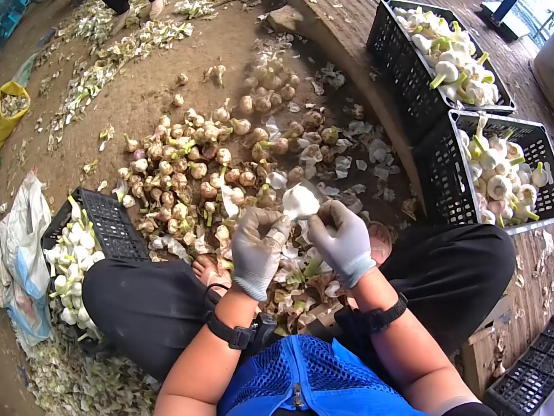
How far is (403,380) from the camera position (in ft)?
0.952

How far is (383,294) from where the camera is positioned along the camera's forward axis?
0.333 meters

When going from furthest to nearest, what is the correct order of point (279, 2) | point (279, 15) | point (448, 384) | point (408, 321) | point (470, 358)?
1. point (279, 2)
2. point (279, 15)
3. point (470, 358)
4. point (408, 321)
5. point (448, 384)

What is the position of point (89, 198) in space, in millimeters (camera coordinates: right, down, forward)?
(-565, -39, 629)

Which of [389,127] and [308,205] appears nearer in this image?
[308,205]

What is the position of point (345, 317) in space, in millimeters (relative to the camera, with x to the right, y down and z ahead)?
(105, 170, 368)

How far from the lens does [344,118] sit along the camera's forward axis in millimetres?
824

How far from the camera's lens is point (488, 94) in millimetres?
422

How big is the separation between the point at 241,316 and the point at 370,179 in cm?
60.3

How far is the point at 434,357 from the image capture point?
0.893ft

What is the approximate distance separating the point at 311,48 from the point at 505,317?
3.968 ft

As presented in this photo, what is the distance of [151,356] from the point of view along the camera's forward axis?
12.40 inches

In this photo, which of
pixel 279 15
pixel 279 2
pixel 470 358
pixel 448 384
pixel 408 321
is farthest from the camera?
pixel 279 2

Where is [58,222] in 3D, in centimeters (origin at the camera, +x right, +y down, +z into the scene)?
(-72.6, 3.1, 62.4)

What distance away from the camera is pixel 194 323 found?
0.379 metres

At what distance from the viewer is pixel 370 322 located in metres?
0.329

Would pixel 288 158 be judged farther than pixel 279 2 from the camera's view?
No

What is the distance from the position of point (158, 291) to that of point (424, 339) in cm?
41.6

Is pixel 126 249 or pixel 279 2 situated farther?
pixel 279 2

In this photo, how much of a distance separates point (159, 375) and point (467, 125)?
838mm

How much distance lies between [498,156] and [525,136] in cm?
27.3

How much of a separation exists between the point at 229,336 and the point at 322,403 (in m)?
0.171

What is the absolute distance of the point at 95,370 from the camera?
0.550 meters
